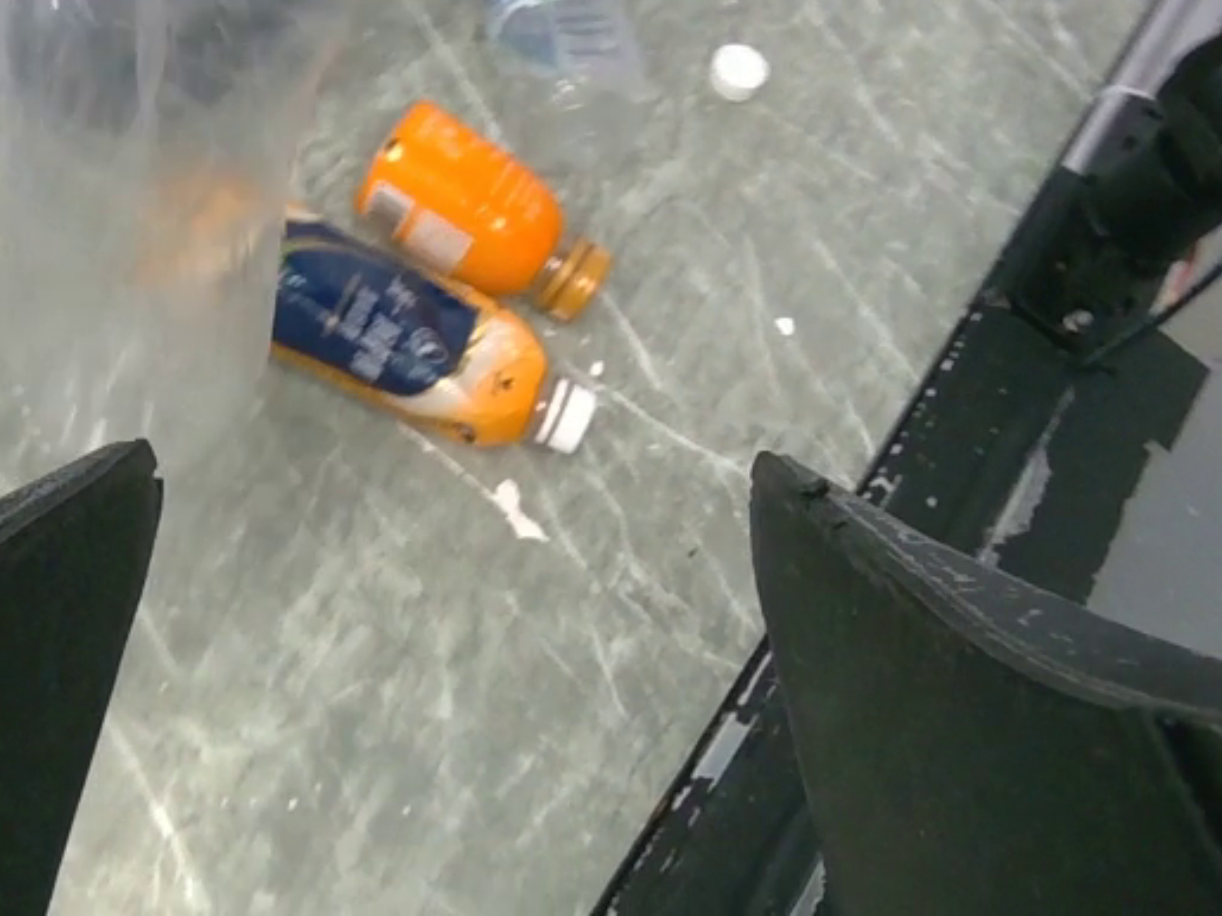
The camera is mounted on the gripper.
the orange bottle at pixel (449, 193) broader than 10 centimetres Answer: No
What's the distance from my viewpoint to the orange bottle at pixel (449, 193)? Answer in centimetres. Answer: 46.1 centimetres
